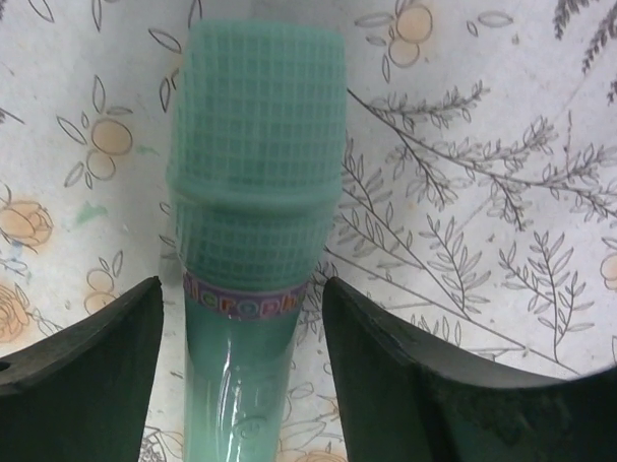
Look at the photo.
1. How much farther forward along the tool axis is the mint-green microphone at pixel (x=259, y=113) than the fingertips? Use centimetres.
1.3 cm
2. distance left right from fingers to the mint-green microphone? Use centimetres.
right: 0.5 cm
